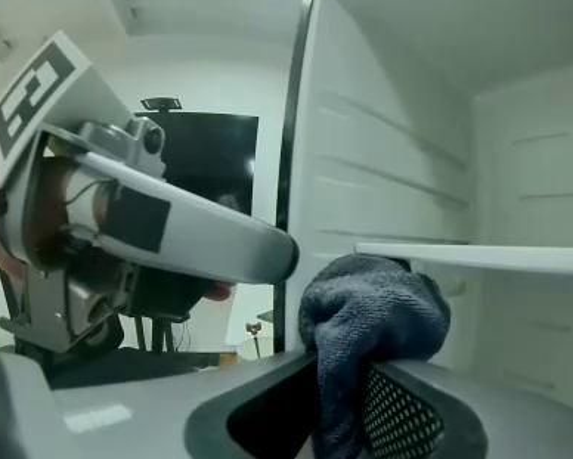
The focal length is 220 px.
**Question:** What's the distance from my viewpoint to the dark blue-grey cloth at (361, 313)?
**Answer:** 8.4 centimeters

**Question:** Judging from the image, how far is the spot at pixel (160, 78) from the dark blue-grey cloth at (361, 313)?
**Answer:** 228.5 centimeters

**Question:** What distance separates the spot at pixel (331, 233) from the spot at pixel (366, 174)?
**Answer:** 4.4 centimeters

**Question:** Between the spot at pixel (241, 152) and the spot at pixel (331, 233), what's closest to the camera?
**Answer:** the spot at pixel (331, 233)

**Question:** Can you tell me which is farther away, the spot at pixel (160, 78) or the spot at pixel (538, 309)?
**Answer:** the spot at pixel (160, 78)

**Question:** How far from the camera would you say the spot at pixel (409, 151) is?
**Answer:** 14.0 centimeters

